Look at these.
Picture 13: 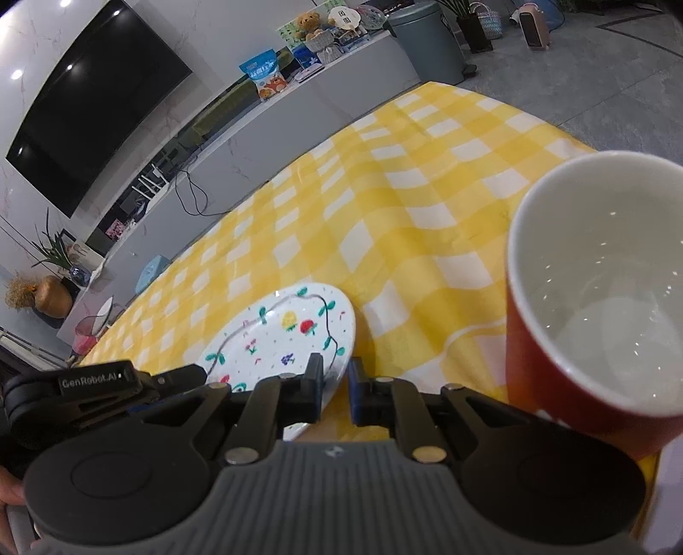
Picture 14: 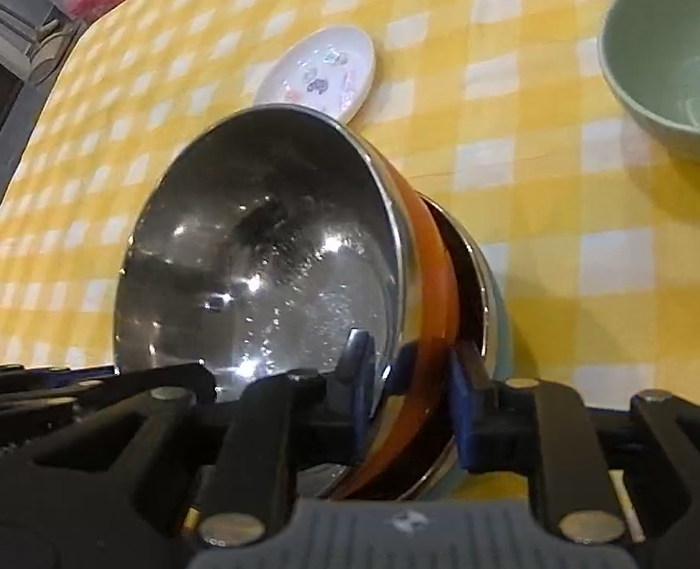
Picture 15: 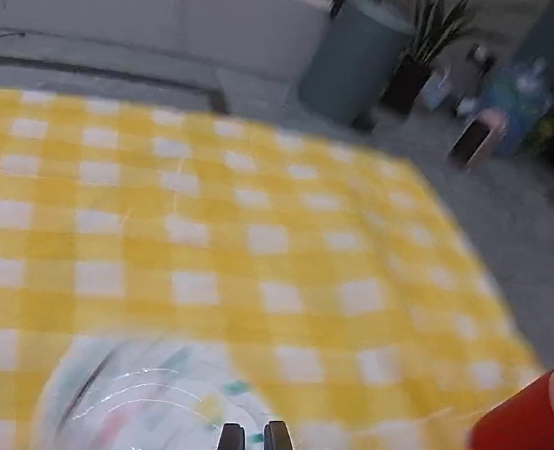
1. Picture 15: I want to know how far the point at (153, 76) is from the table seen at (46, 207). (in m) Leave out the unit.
1.190
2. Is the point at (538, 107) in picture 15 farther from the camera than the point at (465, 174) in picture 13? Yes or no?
Yes.
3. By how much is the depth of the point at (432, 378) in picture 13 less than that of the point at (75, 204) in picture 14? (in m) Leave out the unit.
0.385
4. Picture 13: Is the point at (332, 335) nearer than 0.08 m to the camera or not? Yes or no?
No.
